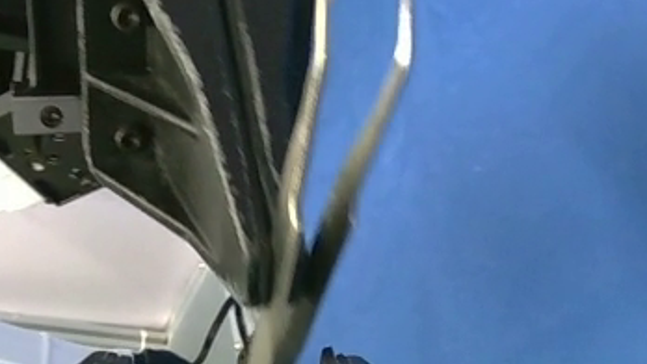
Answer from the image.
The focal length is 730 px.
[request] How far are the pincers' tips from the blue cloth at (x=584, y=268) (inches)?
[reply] About 10.5 in.
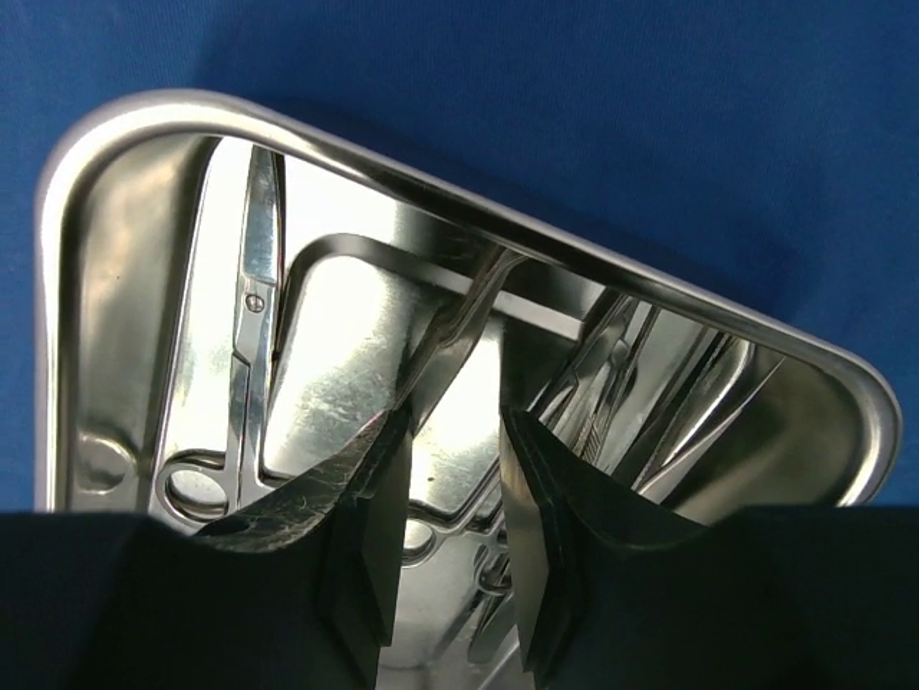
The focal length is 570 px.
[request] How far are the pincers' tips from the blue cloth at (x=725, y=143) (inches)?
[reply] About 3.6 in.
